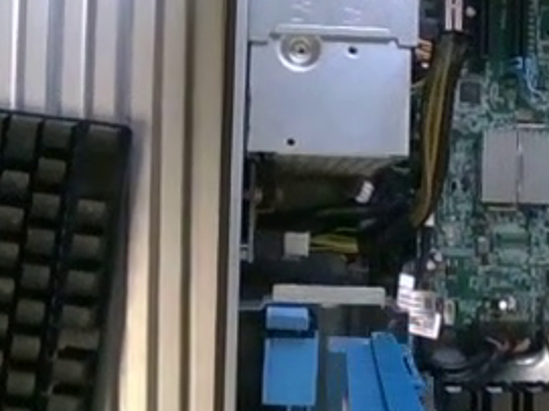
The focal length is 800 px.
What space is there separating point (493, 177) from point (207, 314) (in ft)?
0.598

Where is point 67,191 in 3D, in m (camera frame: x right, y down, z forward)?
(-0.112, -0.008, 0.445)

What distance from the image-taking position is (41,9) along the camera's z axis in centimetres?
47.8

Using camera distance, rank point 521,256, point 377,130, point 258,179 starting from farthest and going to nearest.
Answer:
1. point 521,256
2. point 258,179
3. point 377,130

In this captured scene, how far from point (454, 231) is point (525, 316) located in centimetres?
6.4

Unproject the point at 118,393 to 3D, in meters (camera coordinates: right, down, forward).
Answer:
(-0.089, 0.108, 0.468)

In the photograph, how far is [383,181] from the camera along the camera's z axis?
1.234 ft

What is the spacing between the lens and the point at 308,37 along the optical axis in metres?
0.307

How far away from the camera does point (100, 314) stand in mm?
442

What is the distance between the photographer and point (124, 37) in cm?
47.7

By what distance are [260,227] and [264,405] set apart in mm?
81

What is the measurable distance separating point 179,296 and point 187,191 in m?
0.061

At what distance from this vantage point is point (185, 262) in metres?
0.473

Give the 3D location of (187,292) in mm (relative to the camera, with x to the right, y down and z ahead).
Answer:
(-50, 51, 473)

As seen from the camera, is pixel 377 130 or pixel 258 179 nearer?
pixel 377 130

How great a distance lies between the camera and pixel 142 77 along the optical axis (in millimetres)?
476

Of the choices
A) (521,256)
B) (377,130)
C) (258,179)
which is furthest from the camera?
(521,256)

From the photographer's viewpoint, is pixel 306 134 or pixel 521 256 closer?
pixel 306 134

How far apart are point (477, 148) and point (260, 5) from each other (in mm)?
194

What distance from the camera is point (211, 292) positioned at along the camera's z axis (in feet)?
1.541

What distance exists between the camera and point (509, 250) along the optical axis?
1.481ft

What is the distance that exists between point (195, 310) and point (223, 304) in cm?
17.6
